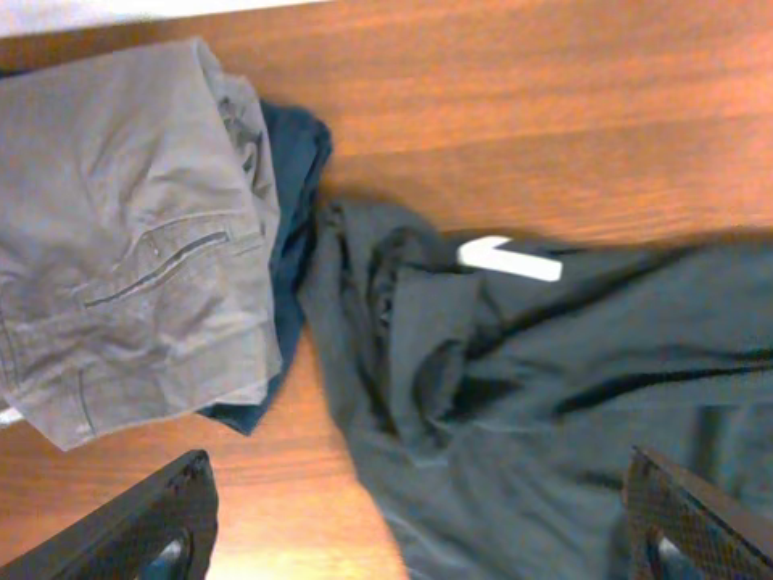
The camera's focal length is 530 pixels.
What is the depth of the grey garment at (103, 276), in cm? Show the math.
Actual size ≈ 25.1 cm
Edge pixels: (59, 66), (135, 422)
Size in the image = √((135 - 59)² + (422 - 66)²) = 364 px
Depth = focal length · actual size / size in the image = 530 · 25.1 / 364 = 36.5 cm
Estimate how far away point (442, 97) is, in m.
0.455
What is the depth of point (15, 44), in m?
0.470
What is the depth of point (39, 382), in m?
0.341
